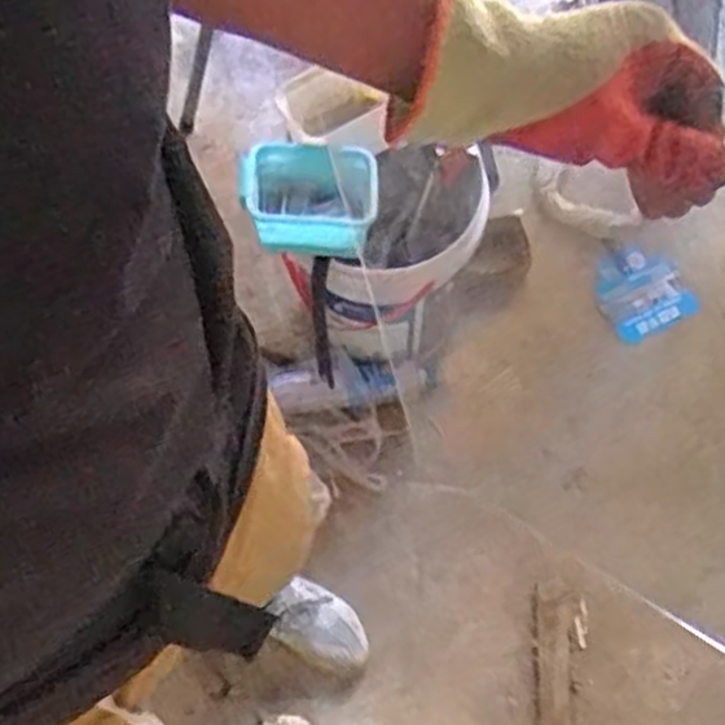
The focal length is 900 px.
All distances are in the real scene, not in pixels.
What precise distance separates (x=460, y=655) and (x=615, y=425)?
1.661ft

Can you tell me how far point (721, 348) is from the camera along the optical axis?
1617 millimetres

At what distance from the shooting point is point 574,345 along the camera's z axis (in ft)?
5.471

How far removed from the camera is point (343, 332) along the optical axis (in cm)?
152.8

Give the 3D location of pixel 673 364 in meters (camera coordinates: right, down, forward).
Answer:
(0.569, 0.008, 1.629)

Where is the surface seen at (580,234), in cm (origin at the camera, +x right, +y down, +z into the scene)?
(41.3, -23.1, 172.6)

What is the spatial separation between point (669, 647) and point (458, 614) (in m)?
0.355

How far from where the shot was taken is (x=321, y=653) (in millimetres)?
1381

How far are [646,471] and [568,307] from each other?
1.115ft

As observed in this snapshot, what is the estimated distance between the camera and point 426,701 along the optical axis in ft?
4.592

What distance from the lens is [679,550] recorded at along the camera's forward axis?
149.5 cm

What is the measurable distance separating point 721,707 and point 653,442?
0.473 meters

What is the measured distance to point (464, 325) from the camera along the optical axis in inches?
65.48

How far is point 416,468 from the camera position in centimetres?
154.4

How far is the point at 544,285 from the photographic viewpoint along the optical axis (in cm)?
170.3

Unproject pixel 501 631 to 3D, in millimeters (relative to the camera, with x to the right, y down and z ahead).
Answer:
(233, 448, 1440)

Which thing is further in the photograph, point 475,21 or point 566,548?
point 566,548

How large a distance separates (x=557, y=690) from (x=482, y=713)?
5.01 inches

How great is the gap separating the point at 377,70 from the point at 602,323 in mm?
1227
